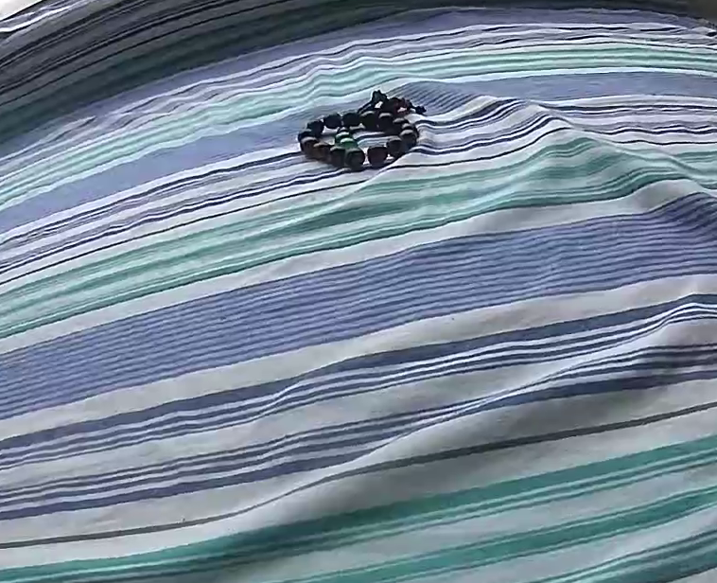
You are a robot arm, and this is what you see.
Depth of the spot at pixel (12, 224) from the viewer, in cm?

It's 41 cm away.

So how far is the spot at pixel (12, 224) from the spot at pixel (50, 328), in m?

About 0.17 m, straight-line.

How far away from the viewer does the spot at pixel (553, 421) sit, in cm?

Roughly 20 cm.

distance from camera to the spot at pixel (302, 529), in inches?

I'd estimate 7 in.

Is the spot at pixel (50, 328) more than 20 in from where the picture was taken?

nope

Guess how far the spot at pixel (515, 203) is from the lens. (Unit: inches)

About 12 in.

